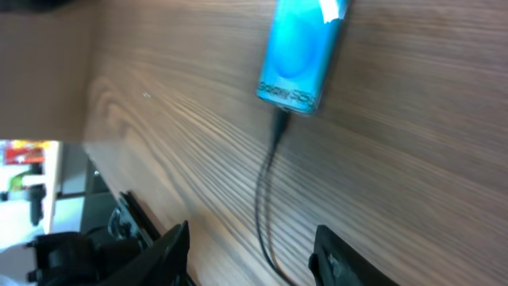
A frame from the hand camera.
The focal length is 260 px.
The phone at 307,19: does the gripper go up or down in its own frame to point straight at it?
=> It's up in the gripper's frame.
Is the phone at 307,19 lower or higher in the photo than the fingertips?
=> In the photo, the phone at 307,19 appears higher than the fingertips.
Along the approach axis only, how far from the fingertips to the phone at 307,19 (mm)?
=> It's 173 mm.
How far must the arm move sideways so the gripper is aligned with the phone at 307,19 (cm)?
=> Roughly 4.7 cm right for the phone at 307,19.
